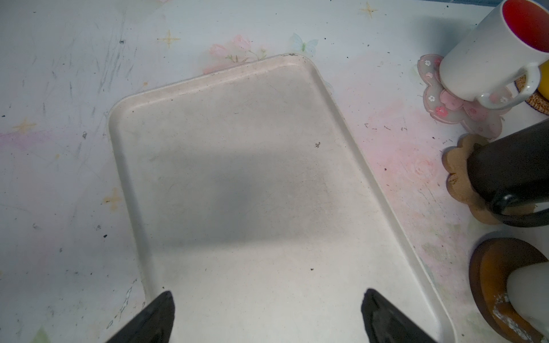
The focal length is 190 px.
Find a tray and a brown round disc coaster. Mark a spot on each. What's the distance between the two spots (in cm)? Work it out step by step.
Tray: pixel (267, 231), depth ≈ 21.3 cm
Brown round disc coaster: pixel (489, 293), depth ≈ 21.3 cm
Gap in the image plane ≈ 25.4 cm
Depth gap = 21.3 - 21.3 = 0.0 cm
Straight-line distance = √(gap in the image plane² + depth gap²) = √(25.4² + 0.0²) = 25.4 cm
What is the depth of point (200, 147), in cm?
23.0
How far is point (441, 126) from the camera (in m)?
0.279
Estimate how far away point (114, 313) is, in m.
0.182
